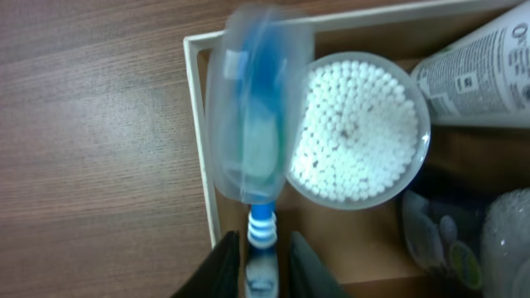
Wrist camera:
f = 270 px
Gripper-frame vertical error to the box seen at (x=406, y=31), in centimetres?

up 6.6cm

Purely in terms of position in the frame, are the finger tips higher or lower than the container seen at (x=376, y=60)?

lower

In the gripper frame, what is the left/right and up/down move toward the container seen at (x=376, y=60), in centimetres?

right 5.6cm, up 5.3cm

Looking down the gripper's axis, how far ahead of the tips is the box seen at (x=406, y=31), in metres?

0.087m

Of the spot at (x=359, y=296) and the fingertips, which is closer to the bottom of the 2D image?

the spot at (x=359, y=296)

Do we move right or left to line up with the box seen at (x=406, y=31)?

right

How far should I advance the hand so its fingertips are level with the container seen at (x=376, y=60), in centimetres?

6.9cm

